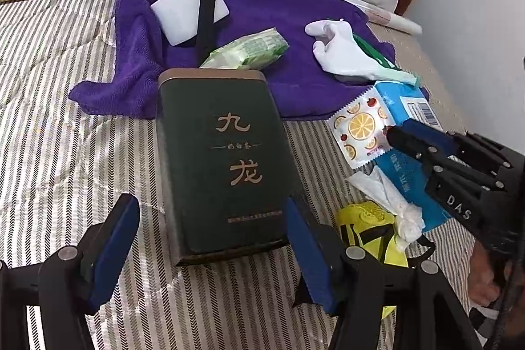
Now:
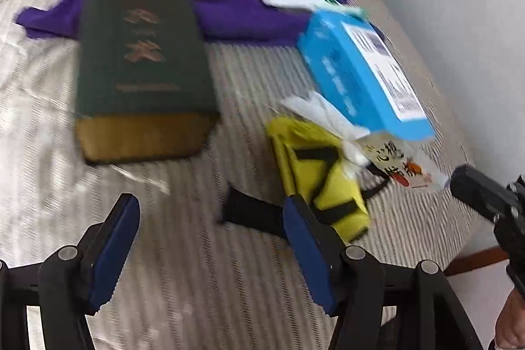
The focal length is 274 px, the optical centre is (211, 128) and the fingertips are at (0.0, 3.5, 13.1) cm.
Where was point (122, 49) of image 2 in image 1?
[221, 169]
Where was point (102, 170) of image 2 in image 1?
[191, 269]
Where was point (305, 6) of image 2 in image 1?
[363, 74]
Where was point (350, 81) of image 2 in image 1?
[405, 158]
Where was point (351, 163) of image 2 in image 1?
[404, 239]
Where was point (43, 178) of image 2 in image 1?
[128, 278]
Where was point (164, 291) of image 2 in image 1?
out of view
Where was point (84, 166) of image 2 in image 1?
[173, 268]
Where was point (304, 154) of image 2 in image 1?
[367, 235]
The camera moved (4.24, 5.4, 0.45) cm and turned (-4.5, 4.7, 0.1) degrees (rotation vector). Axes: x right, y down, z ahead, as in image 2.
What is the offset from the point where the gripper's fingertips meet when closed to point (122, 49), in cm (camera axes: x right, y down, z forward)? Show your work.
Match in image 1: (221, 169)
Lens distortion: small
Without the rotation = (221, 169) rotated by (4.5, -4.7, -0.1) degrees = (199, 147)
Disparity in y = 147 - 49 = 98 px
Pixels from centre = 147 - 128 = 19 px
Depth = (focal length · move down - pixels from centre · move ahead) / disparity = (274 · 5.4 - 19 · 0.45) / 98 = (1479.6 - 8.55) / 98 = 1471.05 / 98 = 15.0 cm
Right of the camera ≈ -5.2 cm
Down from the camera ≈ -4.7 cm
Offset = (right, down, depth) - fingertips = (-5.2, -4.7, 15.0) - (0.0, 3.5, 13.1) = (-5.2, -8.2, 1.9) cm
Would the fingertips close on that exact spot? no
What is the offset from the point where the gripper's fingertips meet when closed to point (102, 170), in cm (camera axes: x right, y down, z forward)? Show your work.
Match in image 1: (191, 269)
Lens distortion: too large to triangulate
Estimated depth ≈ 16.8 cm
Right of the camera ≈ -7.1 cm
Down from the camera ≈ 2.7 cm
Offset = (right, down, depth) - fingertips = (-7.1, 2.7, 16.8) - (0.0, 3.5, 13.1) = (-7.1, -0.8, 3.7) cm
Would the fingertips close on that exact spot? no
